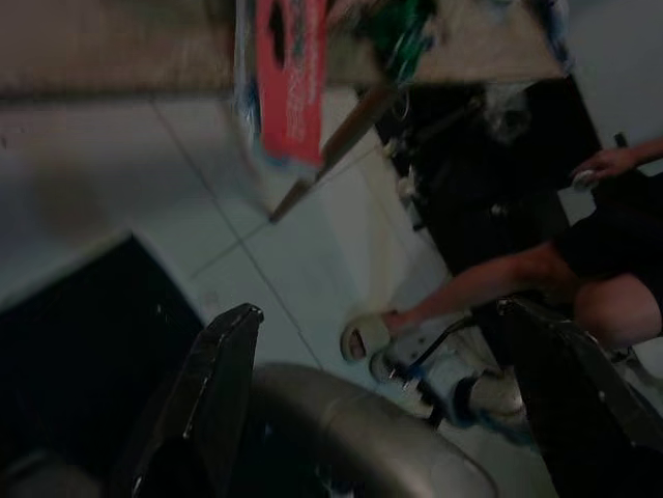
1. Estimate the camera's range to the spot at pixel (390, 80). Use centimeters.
28.2 cm
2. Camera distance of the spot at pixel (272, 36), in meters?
0.197 m
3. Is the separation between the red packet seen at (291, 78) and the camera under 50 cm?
Yes
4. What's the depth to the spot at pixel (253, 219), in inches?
44.1 in
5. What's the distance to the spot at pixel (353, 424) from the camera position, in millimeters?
388 mm
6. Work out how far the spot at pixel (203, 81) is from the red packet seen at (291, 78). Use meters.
0.044 m
